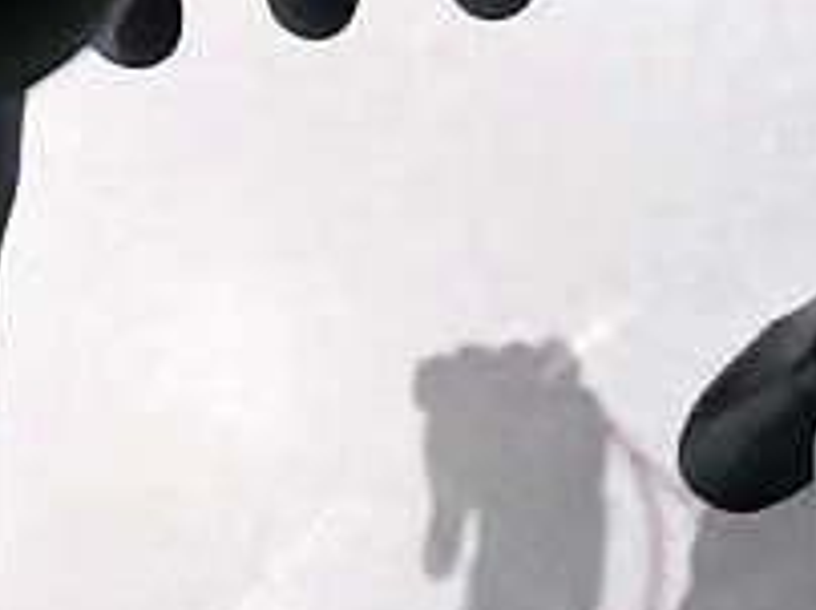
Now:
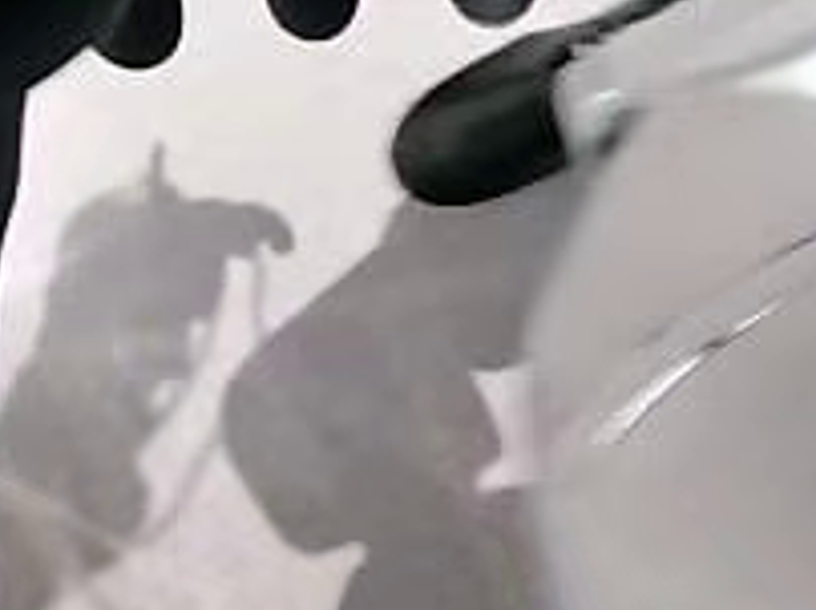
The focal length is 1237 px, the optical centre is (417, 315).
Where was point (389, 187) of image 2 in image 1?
[695, 497]
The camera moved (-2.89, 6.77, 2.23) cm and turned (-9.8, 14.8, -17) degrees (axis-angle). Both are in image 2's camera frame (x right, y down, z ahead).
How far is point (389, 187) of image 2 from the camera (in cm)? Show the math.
Match in image 1: (695, 497)
Lens distortion: small
Without the rotation = (695, 497) rotated by (9.8, -14.8, 17) degrees = (341, 309)
Shift in y = 309 − 187 = 122 px
Pixels from centre = 309 − 315 = -6 px
Depth = (focal length × move down − pixels from centre × move ahead) ÷ shift = (1237 × 6.77 − (-6) × 2.23) ÷ 122 = (8374.49 − (-13.38)) ÷ 122 = 8387.87 ÷ 122 = 68.8 cm
